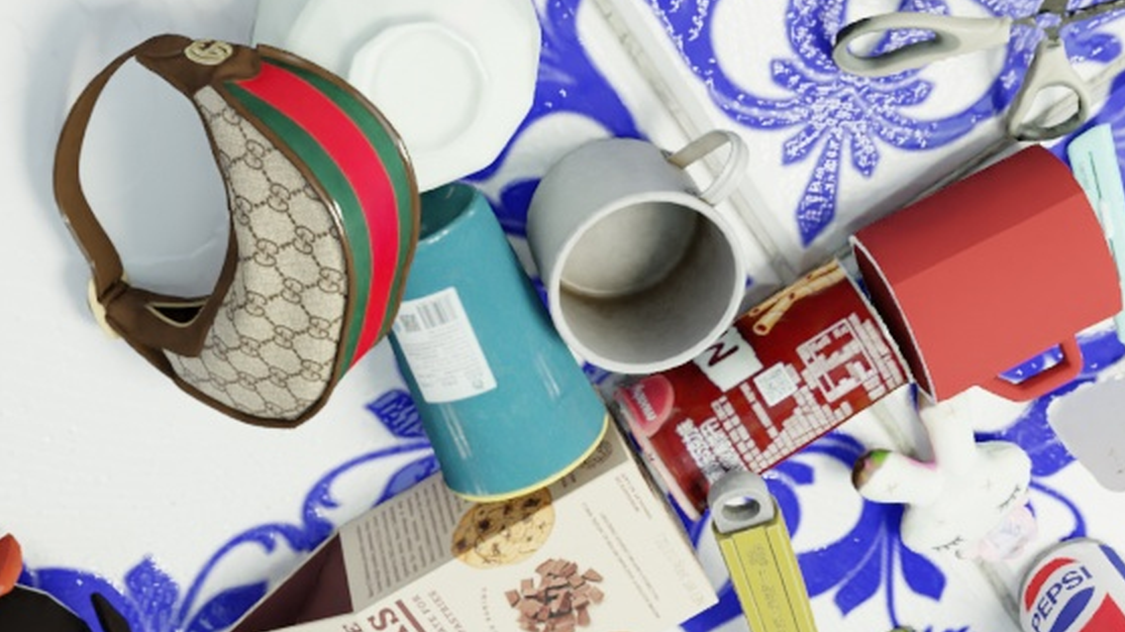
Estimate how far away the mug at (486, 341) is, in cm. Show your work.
Endpoints: (421, 195), (578, 466)
True span ≈ 13.4 cm
Span in the image = √((578 - 421)² + (466 - 195)²) = 313 px
Focal length ≈ 1850 px
Depth = focal length × true span / span in the image = 1850 × 13.4 / 313 = 79.2 cm
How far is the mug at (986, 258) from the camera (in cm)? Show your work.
Endpoints: (885, 324), (1098, 218)
True span ≈ 11.0 cm
Span in the image = √((1098 - 885)² + (324 - 218)²) = 238 px
Depth = focal length × true span / span in the image = 1850 × 11.0 / 238 = 85.5 cm
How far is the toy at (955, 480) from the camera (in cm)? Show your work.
Endpoints: (917, 414), (1034, 530)
True span ≈ 8.3 cm
Span in the image = √((1034 - 917)² + (530 - 414)²) = 165 px
Depth = focal length × true span / span in the image = 1850 × 8.3 / 165 = 93.1 cm
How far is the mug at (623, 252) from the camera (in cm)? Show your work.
Endpoints: (635, 139), (635, 375)
True span ≈ 10.1 cm
Span in the image = 375 - 139 = 236 px
Depth = focal length × true span / span in the image = 1850 × 10.1 / 236 = 79.2 cm
